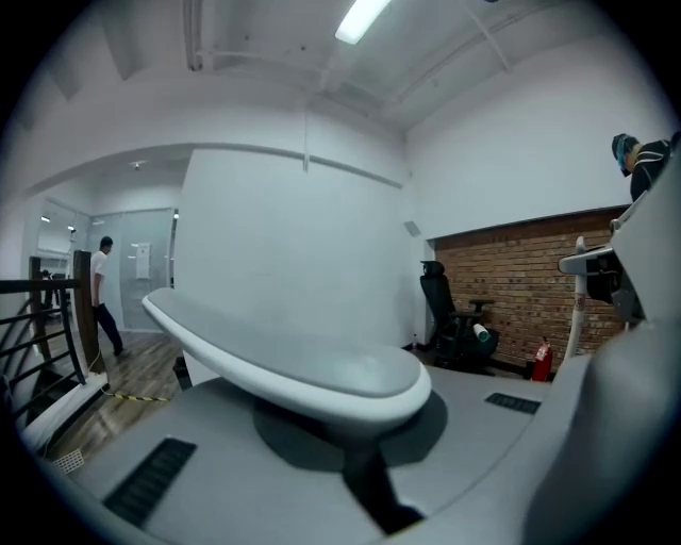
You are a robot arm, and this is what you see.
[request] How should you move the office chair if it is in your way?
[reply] Push it slowly by its backrest
[request] Tell me the distance from the camera to the office chair near column 452, row 320.
[reply] 1.11 meters
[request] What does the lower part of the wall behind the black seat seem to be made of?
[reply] Brown bricks
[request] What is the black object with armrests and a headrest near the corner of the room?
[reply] It is an office chair.
